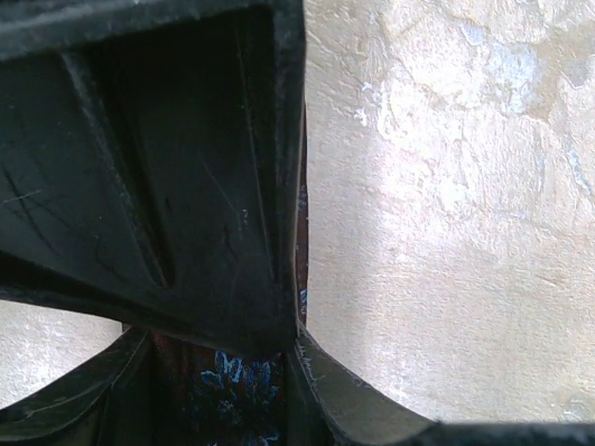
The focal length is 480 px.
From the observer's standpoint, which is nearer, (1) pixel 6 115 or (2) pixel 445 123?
(1) pixel 6 115

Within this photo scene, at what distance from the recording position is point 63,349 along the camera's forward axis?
0.153 meters

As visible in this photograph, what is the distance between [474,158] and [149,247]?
0.414ft

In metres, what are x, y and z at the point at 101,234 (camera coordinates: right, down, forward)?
(-0.032, 0.002, 0.076)

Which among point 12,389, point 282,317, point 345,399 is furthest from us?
point 12,389

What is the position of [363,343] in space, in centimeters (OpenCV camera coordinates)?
(2.2, 4.1, 16.6)

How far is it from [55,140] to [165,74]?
0.018 metres

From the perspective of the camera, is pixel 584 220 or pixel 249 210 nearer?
pixel 249 210

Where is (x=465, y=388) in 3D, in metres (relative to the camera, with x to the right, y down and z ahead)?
(0.057, 0.057, 0.171)

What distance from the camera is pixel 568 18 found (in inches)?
6.85

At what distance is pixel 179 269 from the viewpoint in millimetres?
85

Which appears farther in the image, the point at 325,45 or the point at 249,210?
the point at 325,45

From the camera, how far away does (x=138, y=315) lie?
8.9 centimetres

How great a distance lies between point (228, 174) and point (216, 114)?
11 millimetres

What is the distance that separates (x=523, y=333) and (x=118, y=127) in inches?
6.20

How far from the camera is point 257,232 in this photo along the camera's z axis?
0.275ft

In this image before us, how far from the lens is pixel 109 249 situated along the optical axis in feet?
0.258

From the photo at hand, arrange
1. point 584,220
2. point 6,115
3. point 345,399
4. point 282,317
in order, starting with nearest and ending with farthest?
point 6,115, point 345,399, point 282,317, point 584,220

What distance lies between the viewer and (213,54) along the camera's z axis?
2.41 inches

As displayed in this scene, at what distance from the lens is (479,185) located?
17.1 centimetres

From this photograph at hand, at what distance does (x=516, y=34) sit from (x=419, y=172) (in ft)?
0.185

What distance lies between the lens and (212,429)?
113 mm

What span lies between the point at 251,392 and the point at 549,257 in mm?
118
